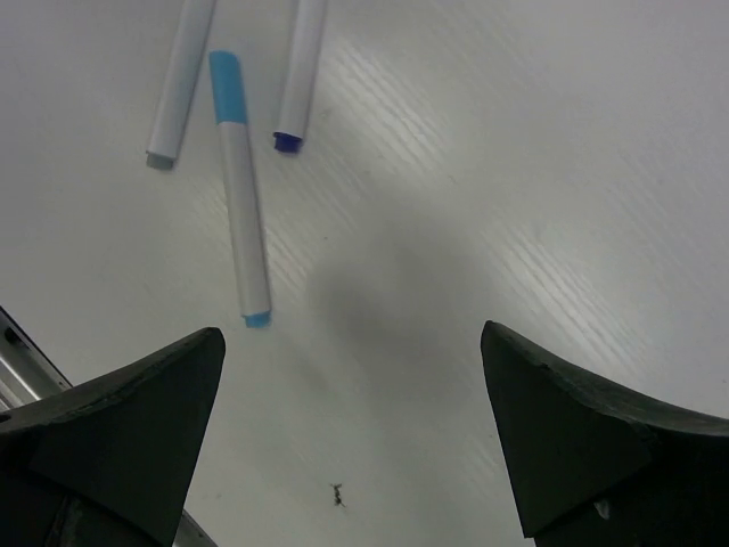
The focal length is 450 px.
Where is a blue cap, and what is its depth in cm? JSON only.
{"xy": [229, 96], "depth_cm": 19.5}
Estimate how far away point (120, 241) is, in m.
0.214
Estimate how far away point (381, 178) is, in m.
0.199
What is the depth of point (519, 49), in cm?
18.6
